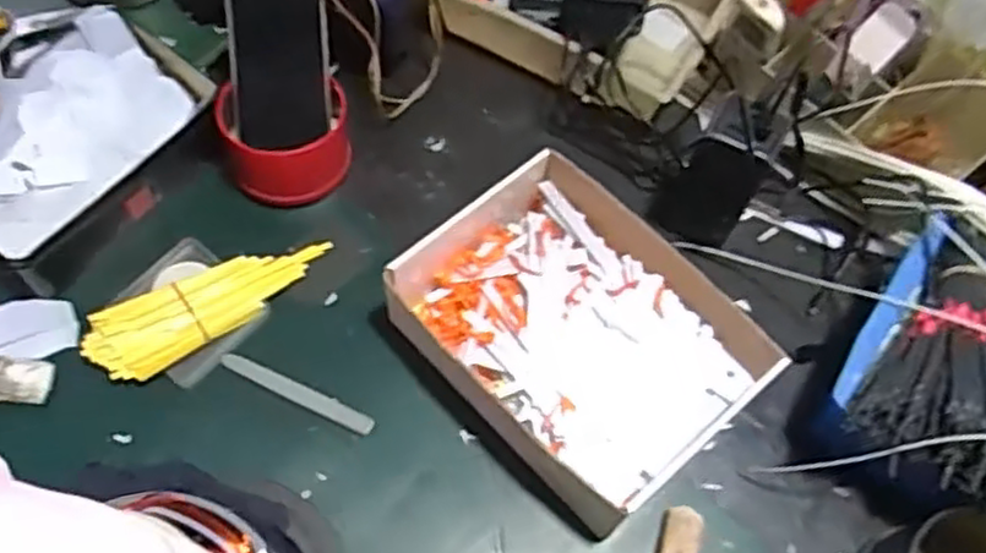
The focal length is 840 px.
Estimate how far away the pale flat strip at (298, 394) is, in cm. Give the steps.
Edge pixels: (223, 357), (372, 429)
Actual size ≈ 12.8 cm
Apparent size = √((372 - 223)² + (429 - 357)²) = 165 px
Depth = focal length · actual size / apparent size = 840 · 12.8 / 165 = 65.2 cm
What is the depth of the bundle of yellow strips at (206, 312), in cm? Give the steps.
Edge pixels: (81, 357), (334, 245)
Actual size ≈ 21.6 cm
Apparent size = √((334 - 81)² + (357 - 245)²) = 277 px
Depth = focal length · actual size / apparent size = 840 · 21.6 / 277 = 65.5 cm
